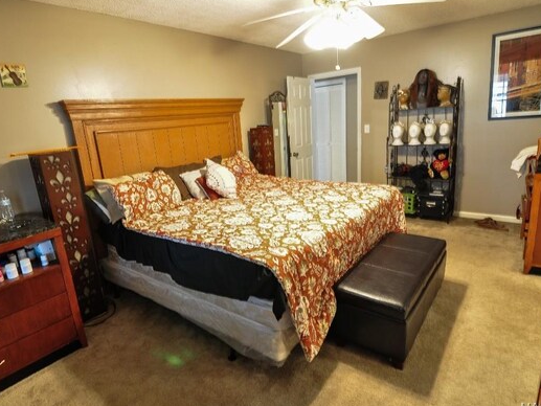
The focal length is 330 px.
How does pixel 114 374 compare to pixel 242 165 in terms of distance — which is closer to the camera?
pixel 114 374

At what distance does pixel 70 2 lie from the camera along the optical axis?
2396mm

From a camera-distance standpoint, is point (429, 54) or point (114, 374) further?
point (429, 54)

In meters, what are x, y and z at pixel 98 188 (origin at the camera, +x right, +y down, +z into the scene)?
(-1.39, -0.12, 2.57)

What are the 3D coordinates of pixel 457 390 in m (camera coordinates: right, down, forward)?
(0.94, 0.94, 1.71)

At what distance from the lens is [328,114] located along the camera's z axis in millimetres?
5755

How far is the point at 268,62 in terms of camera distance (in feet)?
14.5

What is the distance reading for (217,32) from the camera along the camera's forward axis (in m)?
3.53

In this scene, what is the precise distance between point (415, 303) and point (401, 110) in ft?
10.5

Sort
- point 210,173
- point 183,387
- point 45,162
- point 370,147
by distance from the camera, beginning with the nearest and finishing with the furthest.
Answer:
1. point 183,387
2. point 45,162
3. point 210,173
4. point 370,147

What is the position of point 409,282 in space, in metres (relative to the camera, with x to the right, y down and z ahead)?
(0.80, 0.45, 1.94)

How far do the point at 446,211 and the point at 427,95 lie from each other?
56.1 inches

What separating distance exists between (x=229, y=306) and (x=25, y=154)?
5.70 feet

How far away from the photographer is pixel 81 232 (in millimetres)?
2350

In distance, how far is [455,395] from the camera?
1689mm

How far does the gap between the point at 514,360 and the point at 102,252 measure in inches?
116

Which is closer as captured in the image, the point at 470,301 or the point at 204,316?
the point at 204,316

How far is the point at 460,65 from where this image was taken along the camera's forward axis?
3.94m

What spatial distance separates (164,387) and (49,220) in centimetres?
140

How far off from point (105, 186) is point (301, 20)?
2.47m

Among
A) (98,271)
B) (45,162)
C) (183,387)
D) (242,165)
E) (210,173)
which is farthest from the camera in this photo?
(242,165)

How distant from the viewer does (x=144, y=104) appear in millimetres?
2970

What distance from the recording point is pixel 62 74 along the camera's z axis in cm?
249
